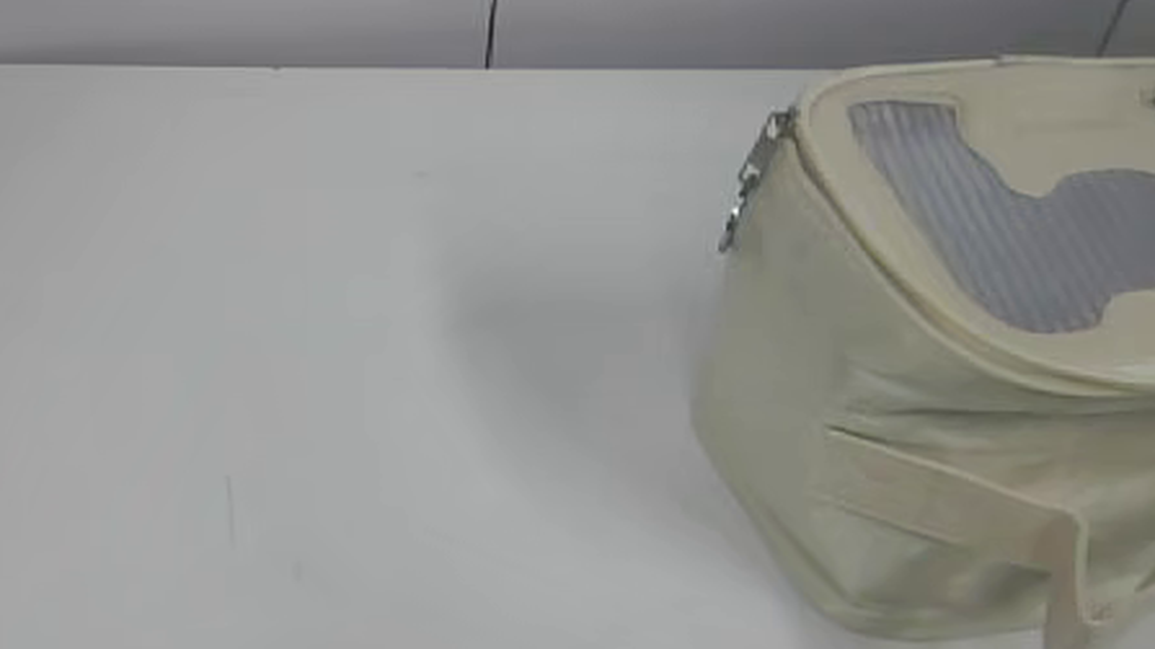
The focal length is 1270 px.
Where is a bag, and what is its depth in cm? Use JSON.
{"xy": [954, 399], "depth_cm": 35.7}
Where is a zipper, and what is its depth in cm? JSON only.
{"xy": [784, 122], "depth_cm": 42.4}
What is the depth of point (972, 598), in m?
0.424
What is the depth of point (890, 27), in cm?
79.5
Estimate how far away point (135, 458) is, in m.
0.498
